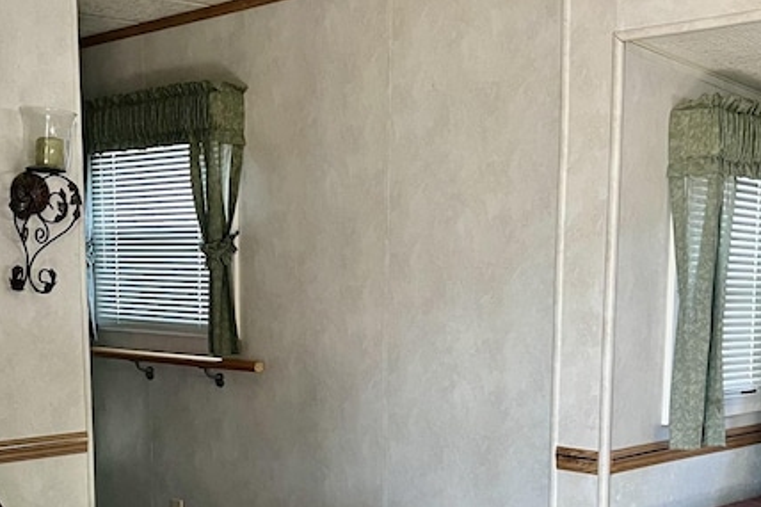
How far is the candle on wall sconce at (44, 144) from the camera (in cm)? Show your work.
Endpoints: (48, 108), (48, 172)
Actual size ≈ 18.2 cm
Apparent size = 172 − 108 = 64 px
Focal length ≈ 1130 px
Depth = focal length × actual size ÷ apparent size = 1130 × 18.2 ÷ 64 = 321.3 cm
